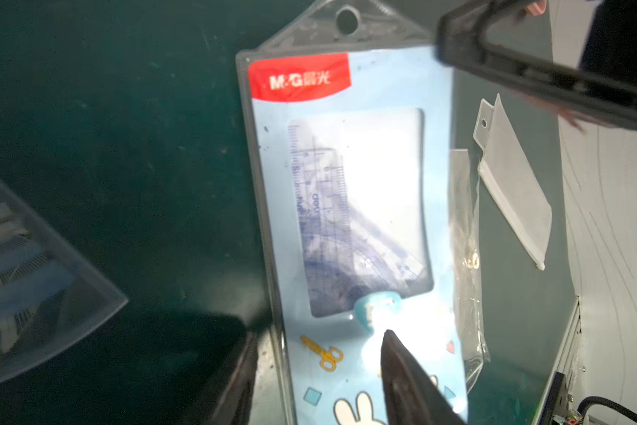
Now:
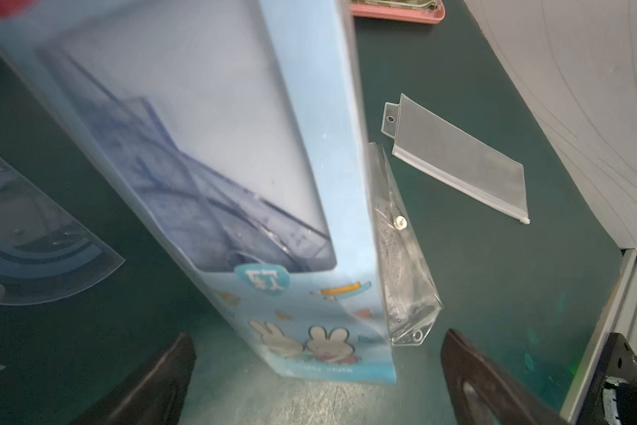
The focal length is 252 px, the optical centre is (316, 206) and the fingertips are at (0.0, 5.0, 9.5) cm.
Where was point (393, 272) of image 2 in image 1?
[463, 306]
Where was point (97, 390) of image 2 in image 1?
out of view
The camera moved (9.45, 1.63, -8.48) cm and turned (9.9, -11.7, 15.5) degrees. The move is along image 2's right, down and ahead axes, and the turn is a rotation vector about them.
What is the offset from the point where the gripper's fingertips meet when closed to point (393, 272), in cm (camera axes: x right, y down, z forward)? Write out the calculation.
Same point in image 1: (463, 306)
Lens distortion: small
With the camera's turn undone = (463, 306) rotated by (-9.9, 11.7, -15.5) degrees = (596, 320)
Shift in x = 596 - 393 = 203 px
Pixels from centre = 596 - 316 = 280 px
Depth = (focal length * move right - pixels from centre * move ahead) / shift = (252 * 9.45 - 280 * (-8.48)) / 203 = (2381.4 - (-2374.4)) / 203 = 4755.8 / 203 = 23.4 cm
Right of the camera: about 7.3 cm
Down from the camera: about 5.7 cm
Offset = (right, down, depth) - fingertips = (7.3, 5.7, 23.4) - (0.0, 5.0, 9.5) = (7.3, 0.7, 13.9) cm
Between the fingers? no
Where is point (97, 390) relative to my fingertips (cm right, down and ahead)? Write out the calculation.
Same point in image 1: out of view, so can't triangulate
Depth: about 14.1 cm
Right of the camera: about -12.3 cm
Down from the camera: about 9.7 cm
Offset = (right, down, depth) - fingertips = (-12.3, 9.7, 14.1) - (0.0, 5.0, 9.5) = (-12.3, 4.7, 4.6) cm
Between the fingers? no
